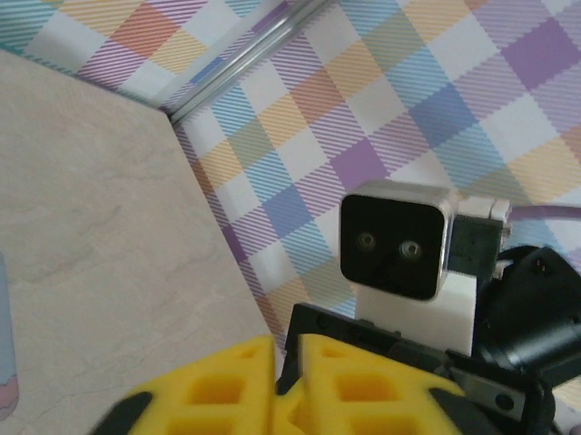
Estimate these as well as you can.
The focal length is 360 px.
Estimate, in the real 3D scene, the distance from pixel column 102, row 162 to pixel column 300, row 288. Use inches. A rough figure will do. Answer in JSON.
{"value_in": 17}

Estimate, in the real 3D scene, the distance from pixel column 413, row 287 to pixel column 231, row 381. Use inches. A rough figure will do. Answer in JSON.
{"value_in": 4}

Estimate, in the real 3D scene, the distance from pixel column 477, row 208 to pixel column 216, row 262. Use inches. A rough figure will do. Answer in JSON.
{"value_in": 22}

